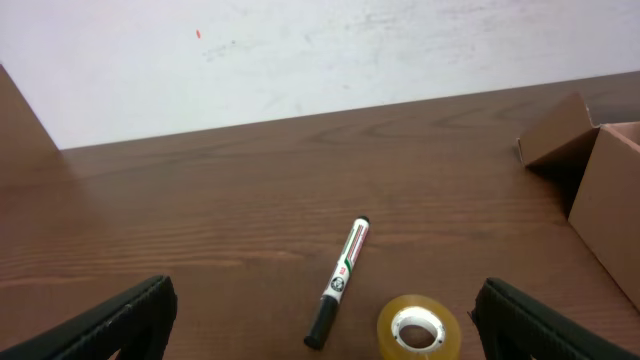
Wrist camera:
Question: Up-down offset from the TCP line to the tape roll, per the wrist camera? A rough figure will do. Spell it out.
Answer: down: eleven centimetres

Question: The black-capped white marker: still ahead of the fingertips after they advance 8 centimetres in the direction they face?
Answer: yes

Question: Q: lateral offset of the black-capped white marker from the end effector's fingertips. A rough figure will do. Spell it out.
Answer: right: one centimetre

